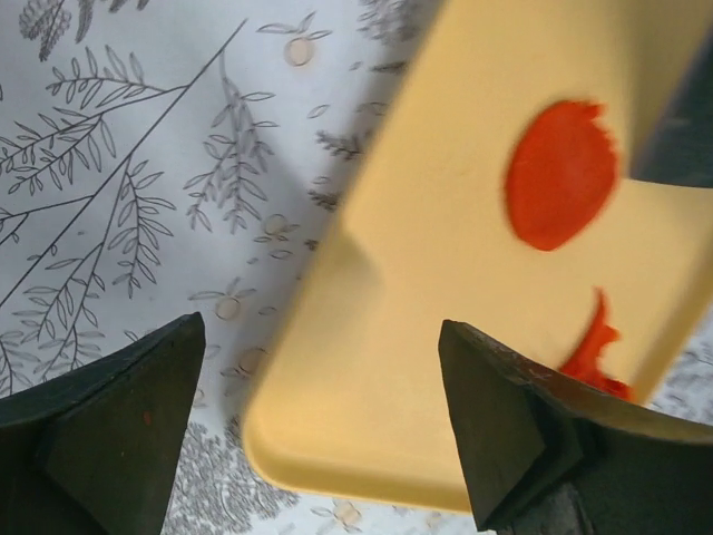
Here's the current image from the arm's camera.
From the camera's viewpoint, is the point at x=539, y=27 closer in than the point at x=709, y=334? True or false? true
What's the depth to the point at x=305, y=474 in cm? 19.9
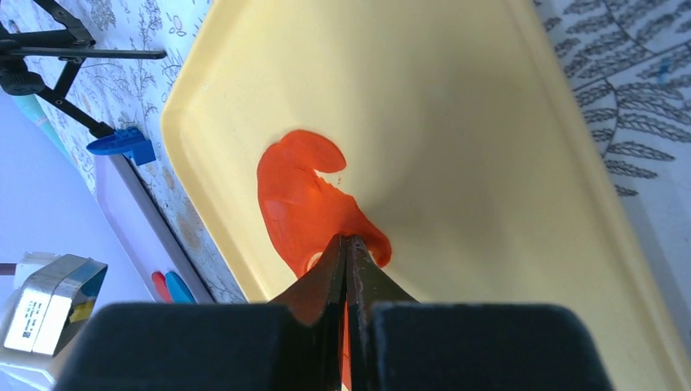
From the camera's viewpoint, is the point at x=237, y=274 closer in than the point at x=81, y=202? True or false? true
What's the depth to the point at x=378, y=235 in cm? 14.1
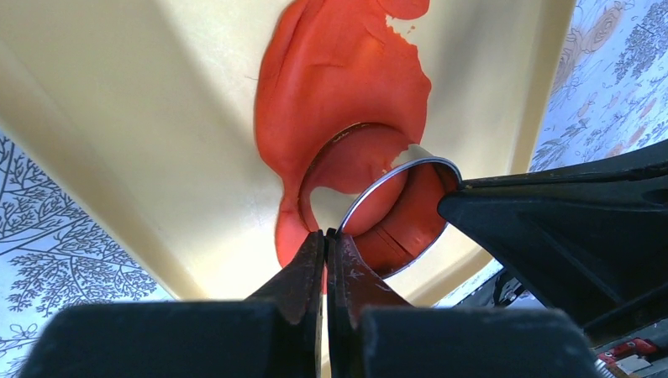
From the camera's viewpoint, is the point at x=102, y=50 closer in than the point at x=196, y=292? True or false? true
What's the depth to the point at x=117, y=46 in cm? 9.7
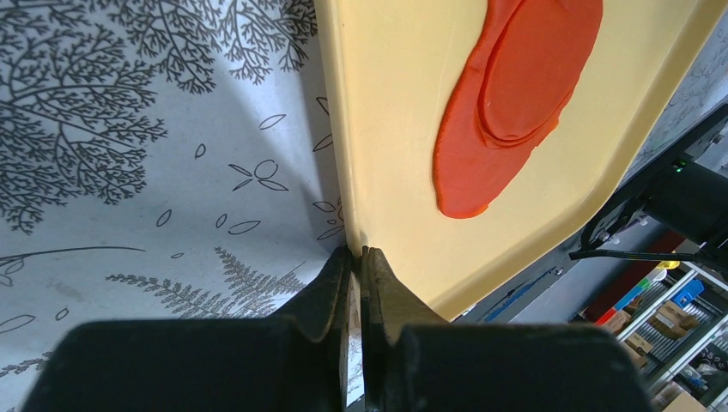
From the camera's viewpoint, is the point at x=507, y=268 closer in than the point at x=283, y=51? True or false? false
What's the depth to the point at x=155, y=238 in cm? 9.9
